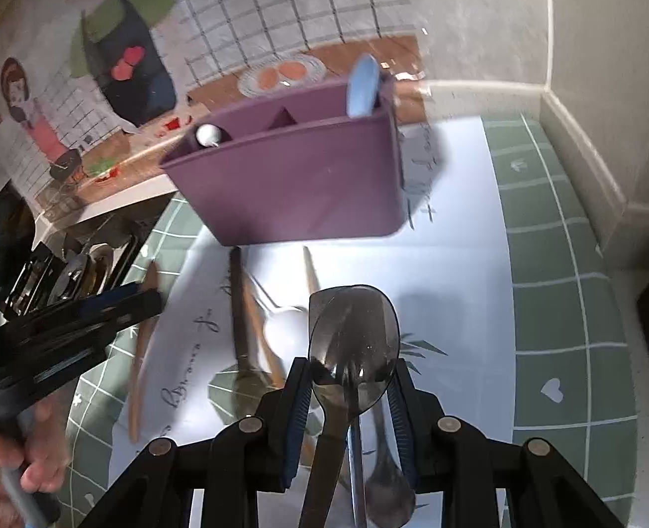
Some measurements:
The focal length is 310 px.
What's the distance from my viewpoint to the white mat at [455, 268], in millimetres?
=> 202
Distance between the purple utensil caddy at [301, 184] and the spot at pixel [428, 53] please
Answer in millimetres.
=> 219
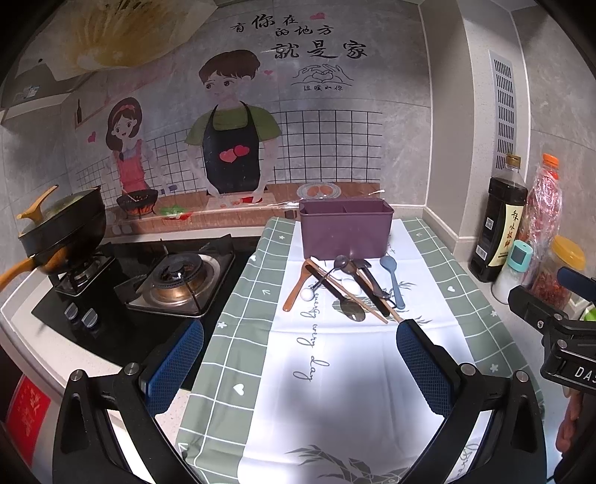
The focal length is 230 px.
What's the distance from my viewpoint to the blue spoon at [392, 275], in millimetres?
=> 419
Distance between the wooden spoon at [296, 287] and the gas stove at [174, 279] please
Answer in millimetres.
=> 237
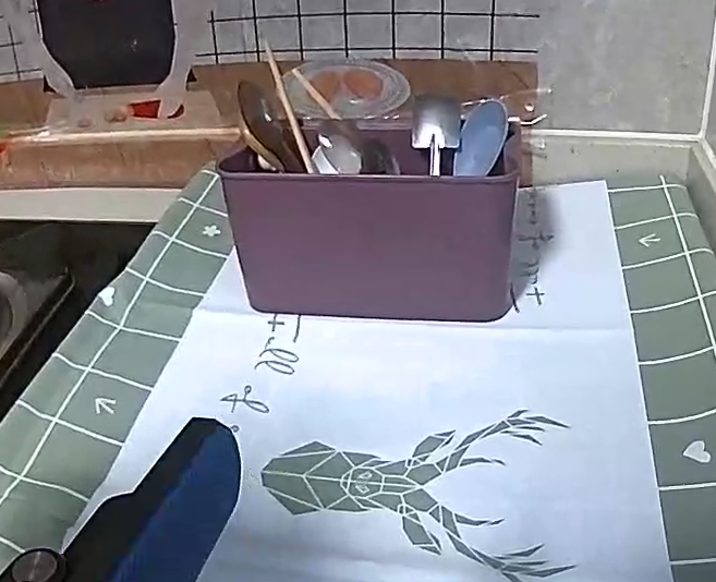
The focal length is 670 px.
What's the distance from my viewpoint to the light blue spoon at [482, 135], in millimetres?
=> 428
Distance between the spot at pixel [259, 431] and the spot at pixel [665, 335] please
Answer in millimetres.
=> 256
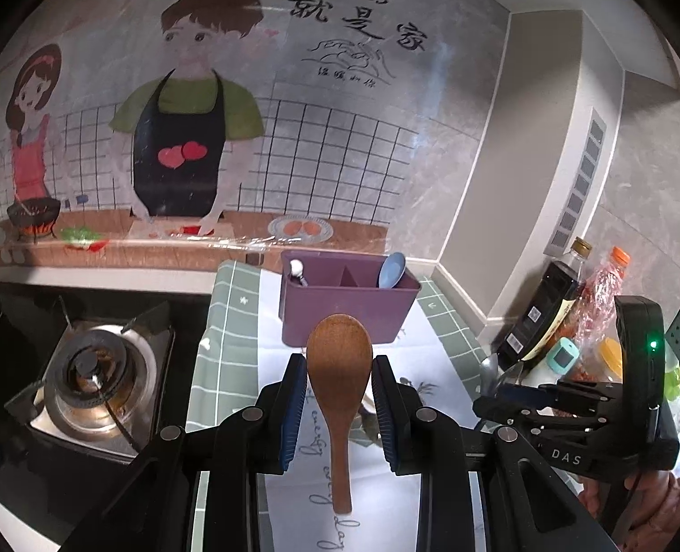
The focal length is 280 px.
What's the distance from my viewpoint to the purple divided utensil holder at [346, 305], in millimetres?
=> 350
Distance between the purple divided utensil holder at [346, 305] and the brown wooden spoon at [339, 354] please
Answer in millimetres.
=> 232
